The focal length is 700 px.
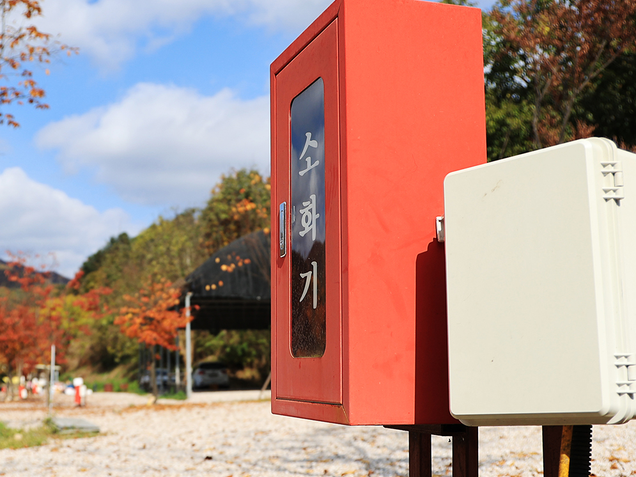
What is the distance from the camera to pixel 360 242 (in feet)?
7.87

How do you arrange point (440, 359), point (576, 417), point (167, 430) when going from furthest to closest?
point (167, 430), point (440, 359), point (576, 417)

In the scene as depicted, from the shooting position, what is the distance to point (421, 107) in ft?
8.35

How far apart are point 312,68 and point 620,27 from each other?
12972mm

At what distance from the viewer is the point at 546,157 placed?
2.01m

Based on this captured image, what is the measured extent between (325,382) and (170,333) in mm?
16856

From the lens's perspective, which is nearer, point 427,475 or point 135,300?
point 427,475

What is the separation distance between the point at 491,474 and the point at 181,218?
104ft

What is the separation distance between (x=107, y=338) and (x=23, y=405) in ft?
48.7

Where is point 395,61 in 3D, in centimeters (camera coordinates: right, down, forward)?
(25, -61, 253)

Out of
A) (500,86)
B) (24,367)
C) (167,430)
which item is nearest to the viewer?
(167,430)

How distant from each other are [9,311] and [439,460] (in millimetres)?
18905

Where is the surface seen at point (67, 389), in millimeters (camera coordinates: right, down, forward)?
(-7697, 4667, 20603)

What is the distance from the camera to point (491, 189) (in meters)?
2.15

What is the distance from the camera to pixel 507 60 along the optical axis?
17.7 meters

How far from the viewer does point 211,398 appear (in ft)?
64.1

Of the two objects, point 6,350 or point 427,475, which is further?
point 6,350

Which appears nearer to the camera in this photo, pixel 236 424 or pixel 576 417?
pixel 576 417

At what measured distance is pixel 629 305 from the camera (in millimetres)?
1938

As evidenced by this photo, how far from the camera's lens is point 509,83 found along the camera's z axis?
60.5 feet

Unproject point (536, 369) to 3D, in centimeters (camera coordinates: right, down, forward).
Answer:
(57, 35, 199)

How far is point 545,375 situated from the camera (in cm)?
197

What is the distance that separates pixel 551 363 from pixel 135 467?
651 cm
